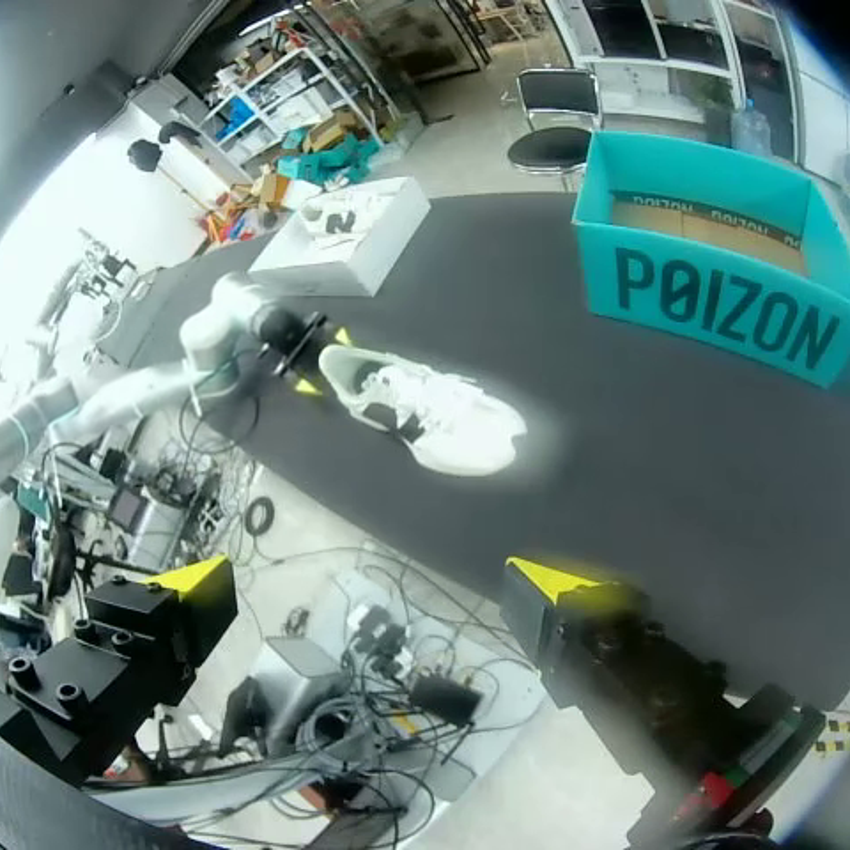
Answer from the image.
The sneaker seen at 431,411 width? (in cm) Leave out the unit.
9.4
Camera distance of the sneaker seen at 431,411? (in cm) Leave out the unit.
41.2
